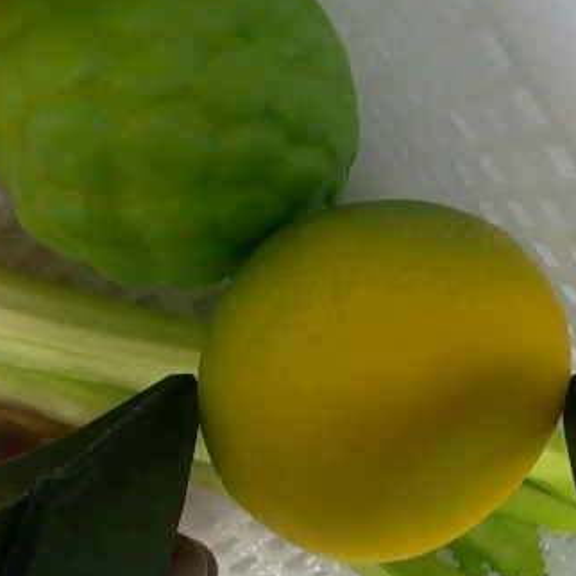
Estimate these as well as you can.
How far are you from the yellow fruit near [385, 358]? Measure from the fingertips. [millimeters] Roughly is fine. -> approx. 29 millimeters
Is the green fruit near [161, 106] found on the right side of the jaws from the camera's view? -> no
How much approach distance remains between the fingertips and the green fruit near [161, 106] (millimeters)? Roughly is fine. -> approx. 20 millimeters
